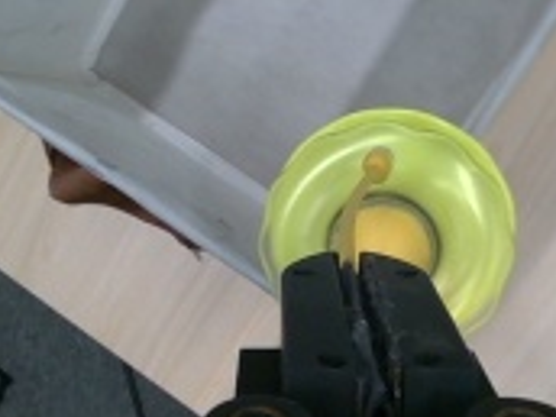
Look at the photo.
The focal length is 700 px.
Find which of the point at column 218, row 127 and the point at column 337, row 399 lies farther from the camera.
Answer:
the point at column 218, row 127
How far from the point at column 218, row 127 is the point at column 347, row 17 (centimetres)?
Answer:
Around 12.2 cm, point to point.
Does the gap between the lens and the point at column 163, row 137 exceed 34 cm? Yes or no?
Answer:
yes
How much extra depth does the point at column 33, row 311 have over the point at column 447, row 63 (centimetres)?
Answer:
About 81.6 cm further away.
Depth reading at the point at column 347, row 17 (centimetres)?
Answer:
The point at column 347, row 17 sits about 50.5 cm away.
